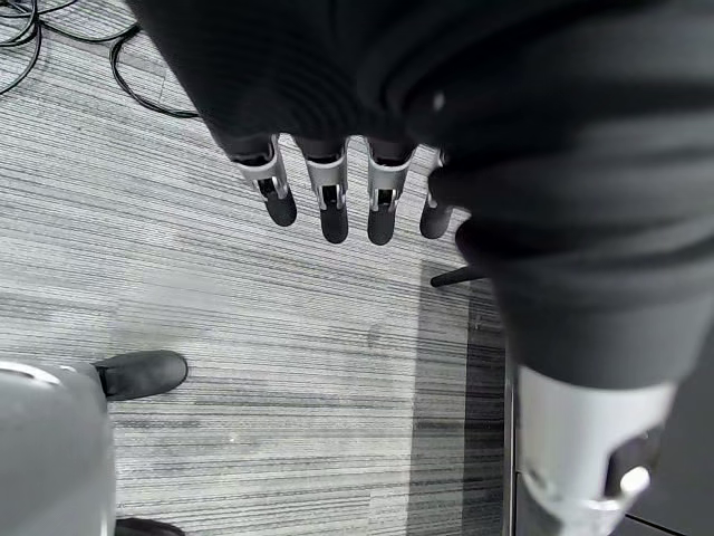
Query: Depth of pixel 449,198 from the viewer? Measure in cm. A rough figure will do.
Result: The camera is 7 centimeters from pixel 449,198.
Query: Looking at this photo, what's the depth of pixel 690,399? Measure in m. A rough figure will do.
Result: It's about 0.34 meters away.
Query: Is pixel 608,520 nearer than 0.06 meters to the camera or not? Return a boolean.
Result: false
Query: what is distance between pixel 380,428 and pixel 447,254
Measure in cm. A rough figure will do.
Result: 41 centimeters or so.
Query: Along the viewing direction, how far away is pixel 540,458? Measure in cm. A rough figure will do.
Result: The depth is 9 centimeters.
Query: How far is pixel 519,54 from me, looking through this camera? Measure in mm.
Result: Depth: 46 millimeters.
